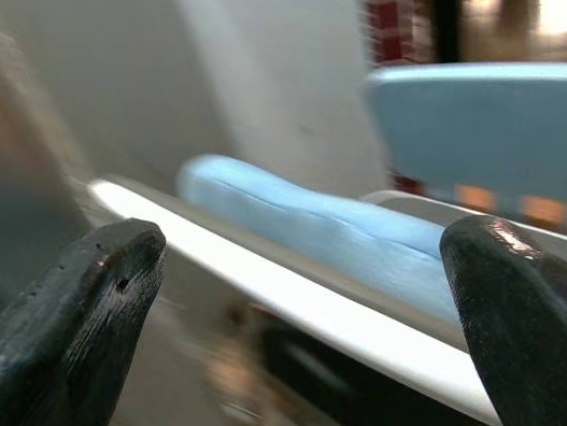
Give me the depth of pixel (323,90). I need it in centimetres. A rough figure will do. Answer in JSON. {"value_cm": 83}
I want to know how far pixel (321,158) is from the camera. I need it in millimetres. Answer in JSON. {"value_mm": 918}
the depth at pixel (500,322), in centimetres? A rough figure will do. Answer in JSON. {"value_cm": 8}
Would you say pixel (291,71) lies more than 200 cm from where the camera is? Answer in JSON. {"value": false}
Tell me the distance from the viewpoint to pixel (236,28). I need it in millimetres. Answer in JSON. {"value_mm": 834}
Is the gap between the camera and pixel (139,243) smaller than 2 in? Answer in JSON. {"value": false}
